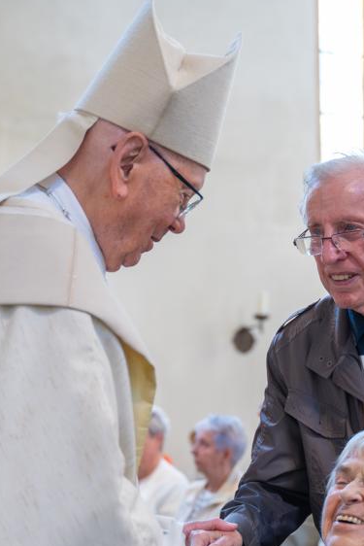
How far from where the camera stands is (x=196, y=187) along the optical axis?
2330mm

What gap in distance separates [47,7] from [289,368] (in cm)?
657

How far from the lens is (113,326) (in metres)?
2.10

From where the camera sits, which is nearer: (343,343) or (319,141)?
(343,343)

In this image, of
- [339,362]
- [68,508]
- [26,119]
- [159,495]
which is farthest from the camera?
[26,119]

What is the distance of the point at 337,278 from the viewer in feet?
9.34

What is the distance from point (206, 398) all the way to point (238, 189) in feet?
5.56

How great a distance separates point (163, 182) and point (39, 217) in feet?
0.87

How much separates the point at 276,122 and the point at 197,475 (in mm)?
2970

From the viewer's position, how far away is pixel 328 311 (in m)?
3.05

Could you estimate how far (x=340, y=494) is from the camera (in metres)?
2.53

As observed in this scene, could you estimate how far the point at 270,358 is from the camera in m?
3.05

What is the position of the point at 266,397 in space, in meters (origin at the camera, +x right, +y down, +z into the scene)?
(0.21, 0.31, 3.05)

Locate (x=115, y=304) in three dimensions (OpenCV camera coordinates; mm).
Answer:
(-113, 54, 2121)

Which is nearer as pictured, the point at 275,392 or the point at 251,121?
the point at 275,392

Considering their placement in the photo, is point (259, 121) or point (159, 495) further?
point (259, 121)

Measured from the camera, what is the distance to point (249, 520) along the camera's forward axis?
2.81m

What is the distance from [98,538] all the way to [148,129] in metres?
0.75

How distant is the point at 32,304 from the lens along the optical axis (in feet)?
6.60

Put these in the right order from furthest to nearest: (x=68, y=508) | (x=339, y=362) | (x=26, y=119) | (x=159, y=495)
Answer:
(x=26, y=119) → (x=159, y=495) → (x=339, y=362) → (x=68, y=508)

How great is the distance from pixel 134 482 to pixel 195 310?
754 centimetres

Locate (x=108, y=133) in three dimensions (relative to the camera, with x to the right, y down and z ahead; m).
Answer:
(-0.13, -0.24, 2.25)

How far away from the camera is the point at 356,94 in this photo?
10.8 m
